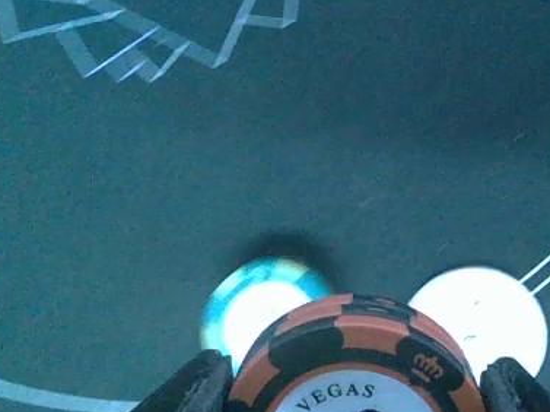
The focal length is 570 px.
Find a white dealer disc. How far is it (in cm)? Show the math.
Position in the image: (485, 306)
Opposite edges: (447, 272), (537, 373)
Size in the image = √((537 − 447)² + (373 − 272)²) = 135 px
True size ≈ 4.5 cm
Distance from the camera = focal length × true size ÷ size in the image = 570 × 4.5 ÷ 135 = 19.0 cm
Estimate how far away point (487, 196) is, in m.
0.188
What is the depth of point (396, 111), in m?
0.187
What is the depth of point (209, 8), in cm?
18.5
